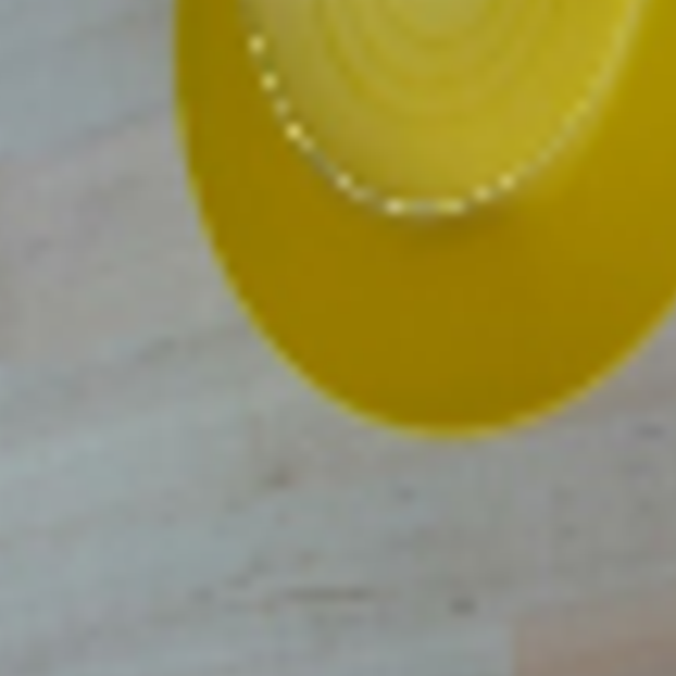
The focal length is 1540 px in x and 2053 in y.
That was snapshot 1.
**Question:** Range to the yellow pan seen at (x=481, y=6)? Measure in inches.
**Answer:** 13.6 inches.

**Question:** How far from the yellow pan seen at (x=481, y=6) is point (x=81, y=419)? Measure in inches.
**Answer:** 4.5 inches.

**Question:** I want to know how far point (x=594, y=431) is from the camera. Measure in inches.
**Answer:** 14.6 inches.

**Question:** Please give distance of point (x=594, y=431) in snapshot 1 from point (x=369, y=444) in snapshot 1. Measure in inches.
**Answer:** 2.1 inches.

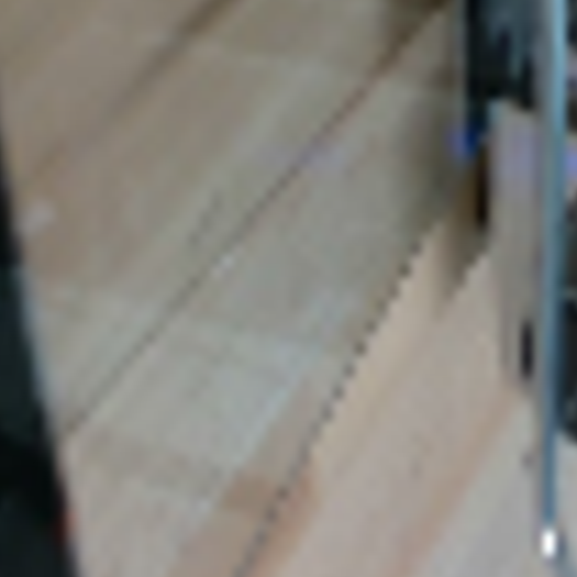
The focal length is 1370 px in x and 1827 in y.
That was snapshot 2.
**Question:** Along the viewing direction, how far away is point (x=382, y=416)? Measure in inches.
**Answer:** 14.0 inches.

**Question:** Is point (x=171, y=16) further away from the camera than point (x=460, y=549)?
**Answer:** No.

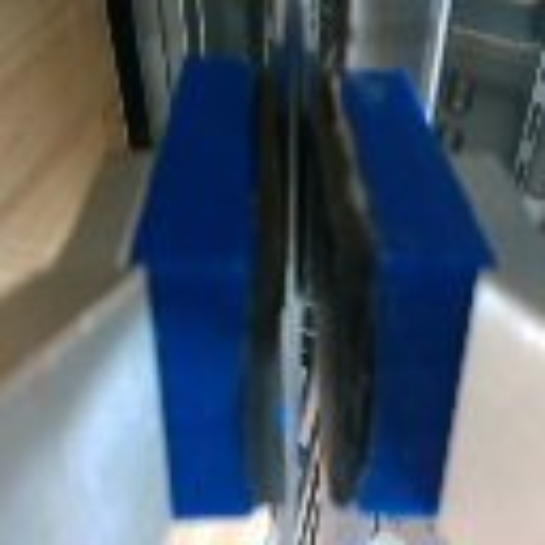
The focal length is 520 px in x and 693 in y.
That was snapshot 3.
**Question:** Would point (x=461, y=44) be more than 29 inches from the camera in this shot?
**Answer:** No.

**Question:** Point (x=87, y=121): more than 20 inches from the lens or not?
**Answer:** No.

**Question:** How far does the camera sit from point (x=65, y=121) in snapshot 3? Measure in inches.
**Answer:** 7.4 inches.

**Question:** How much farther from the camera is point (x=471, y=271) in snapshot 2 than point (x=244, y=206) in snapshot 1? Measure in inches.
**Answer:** 2.3 inches.

